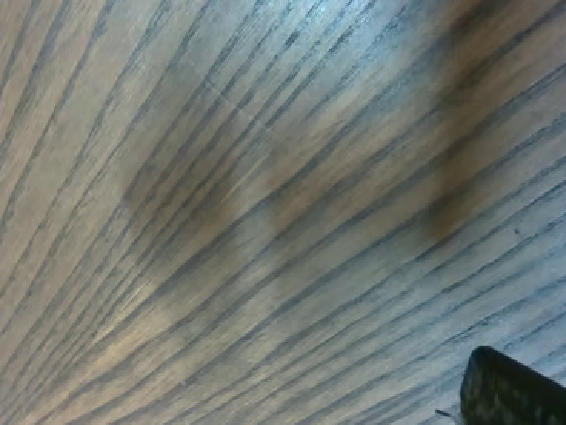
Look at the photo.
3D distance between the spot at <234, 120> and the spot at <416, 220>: 5.0 centimetres
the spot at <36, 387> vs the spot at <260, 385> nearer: the spot at <260, 385>
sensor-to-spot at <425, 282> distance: 13.0 centimetres
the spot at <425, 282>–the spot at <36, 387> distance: 15.1 centimetres
